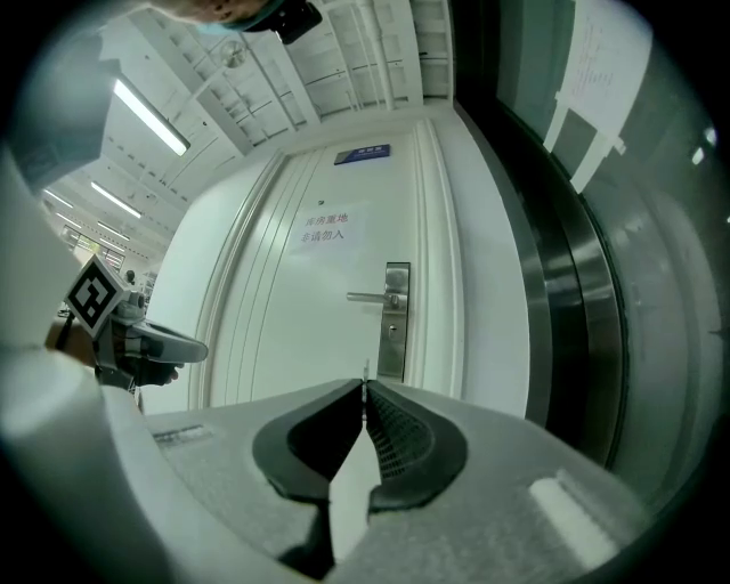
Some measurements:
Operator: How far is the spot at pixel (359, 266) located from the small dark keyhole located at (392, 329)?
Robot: It's about 22.2 centimetres.
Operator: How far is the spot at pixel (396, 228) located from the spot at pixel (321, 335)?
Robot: It's about 42.0 centimetres.
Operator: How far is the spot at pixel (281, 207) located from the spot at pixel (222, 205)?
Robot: It's about 65.9 centimetres.
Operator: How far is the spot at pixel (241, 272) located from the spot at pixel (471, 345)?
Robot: It's about 92.2 centimetres.
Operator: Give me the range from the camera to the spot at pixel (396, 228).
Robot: Depth: 55.1 centimetres.
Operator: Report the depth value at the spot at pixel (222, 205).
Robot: Estimated at 95.5 centimetres.
